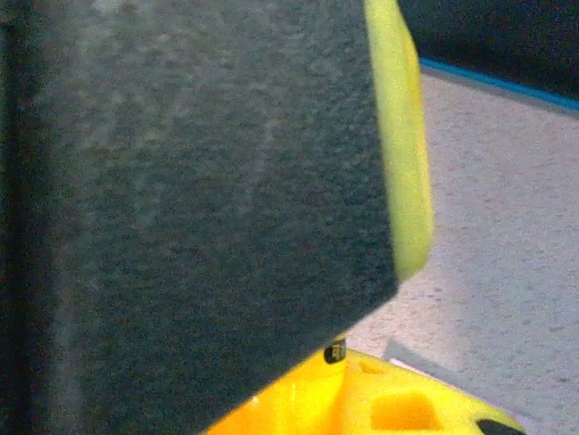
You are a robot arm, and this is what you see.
From the camera's viewpoint, the closer of the surface at 569,16 and the surface at 215,298 is the surface at 215,298.
The distance from the camera to the dark block at 184,181 comes out to 3.6cm.
Measured point to point, the dark block at 184,181 and the surface at 563,241 are 45.3cm apart.
The surface at 216,330 sits 3.7cm from the camera.
The depth of the surface at 563,241 is 41.1cm.
